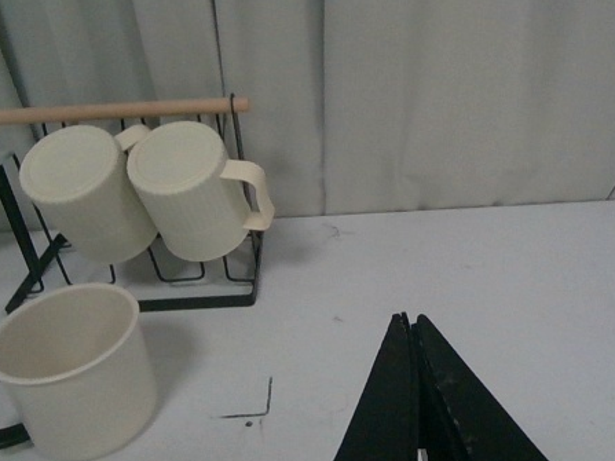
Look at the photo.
Input: Can you tell how far pixel x=222, y=311 is from the camera (inches)? A rough figure will do.
Output: 20
Input: Which is nearer to the camera, would you say: pixel x=354, y=209 or pixel x=66, y=412?
Output: pixel x=66, y=412
Input: the cup at x=74, y=373 further than 19 inches from cam
Return a boolean. Write 'none' for anything that's not in the picture.
Output: false
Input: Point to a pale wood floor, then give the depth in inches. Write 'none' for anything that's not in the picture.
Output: none
